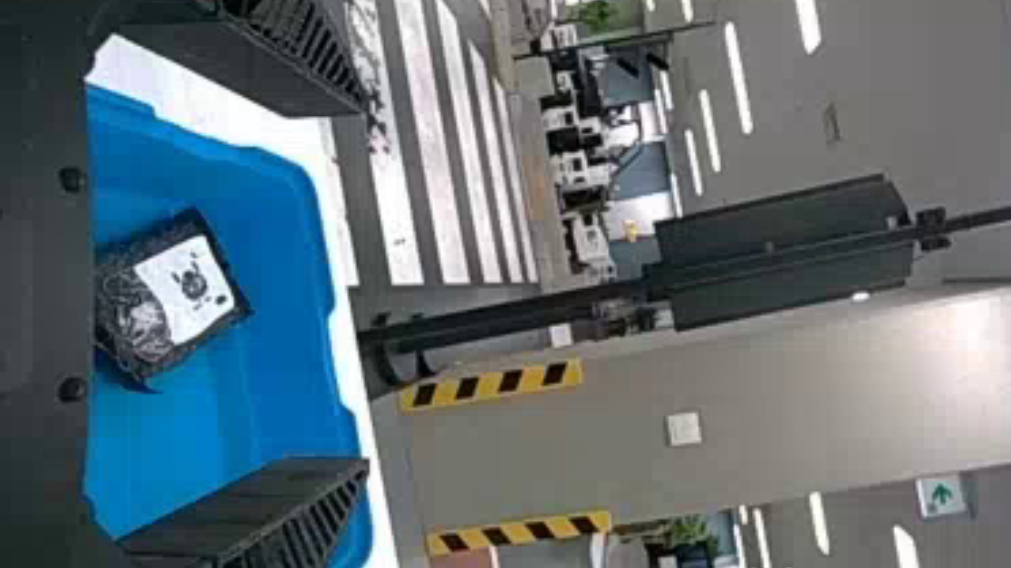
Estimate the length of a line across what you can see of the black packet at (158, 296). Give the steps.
Real size ≈ 8.1 cm
Edges: (131, 241), (189, 357)
Size in the image = √((189 - 131)² + (357 - 241)²) = 130 px
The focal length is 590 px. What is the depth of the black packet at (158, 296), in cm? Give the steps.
Distance from the camera = focal length · real size / size in the image = 590 · 8.1 / 130 = 36.8 cm
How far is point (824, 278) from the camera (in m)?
1.733
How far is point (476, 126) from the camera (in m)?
4.882
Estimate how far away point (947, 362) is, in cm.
233.0
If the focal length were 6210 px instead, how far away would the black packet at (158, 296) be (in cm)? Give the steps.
Distance from the camera = focal length · real size / size in the image = 6210 · 8.1 / 130 = 386.9 cm
